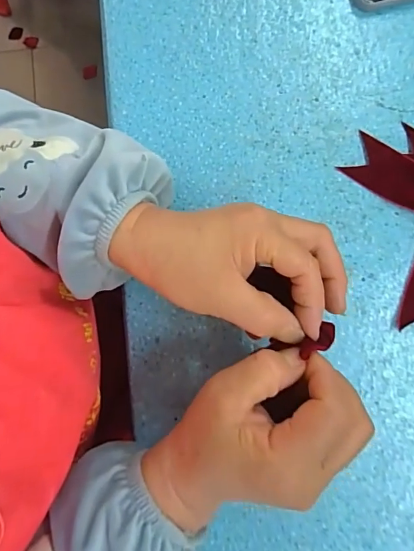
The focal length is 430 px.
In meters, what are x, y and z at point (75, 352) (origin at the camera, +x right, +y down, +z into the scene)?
(-0.083, 0.043, 0.289)

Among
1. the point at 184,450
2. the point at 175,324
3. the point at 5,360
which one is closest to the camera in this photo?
the point at 5,360

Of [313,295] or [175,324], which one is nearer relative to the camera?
[313,295]

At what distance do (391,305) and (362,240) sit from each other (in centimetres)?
5.2

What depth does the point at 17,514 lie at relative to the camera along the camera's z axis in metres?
0.221

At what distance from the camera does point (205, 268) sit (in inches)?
9.56

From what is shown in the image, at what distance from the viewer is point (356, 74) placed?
1.123 feet

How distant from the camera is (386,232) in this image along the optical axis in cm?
33.9

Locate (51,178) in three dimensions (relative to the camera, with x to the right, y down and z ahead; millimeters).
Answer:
(-96, -63, 259)

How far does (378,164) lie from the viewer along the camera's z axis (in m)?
0.336

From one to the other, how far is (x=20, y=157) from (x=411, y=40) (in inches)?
13.08

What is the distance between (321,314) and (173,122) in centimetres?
19.5

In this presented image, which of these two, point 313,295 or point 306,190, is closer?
point 313,295

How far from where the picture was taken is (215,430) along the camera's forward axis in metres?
0.249

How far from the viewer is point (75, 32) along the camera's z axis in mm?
1090

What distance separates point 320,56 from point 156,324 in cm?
26.1

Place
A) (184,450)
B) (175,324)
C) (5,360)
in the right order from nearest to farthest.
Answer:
(5,360), (184,450), (175,324)

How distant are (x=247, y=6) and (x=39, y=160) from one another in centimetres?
23.3

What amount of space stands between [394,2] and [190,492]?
40.2 cm

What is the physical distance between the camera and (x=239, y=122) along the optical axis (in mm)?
341

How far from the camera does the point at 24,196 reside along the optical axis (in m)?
0.265

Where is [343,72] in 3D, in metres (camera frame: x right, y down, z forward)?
(0.117, -0.178, 0.342)

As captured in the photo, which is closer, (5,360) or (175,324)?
(5,360)
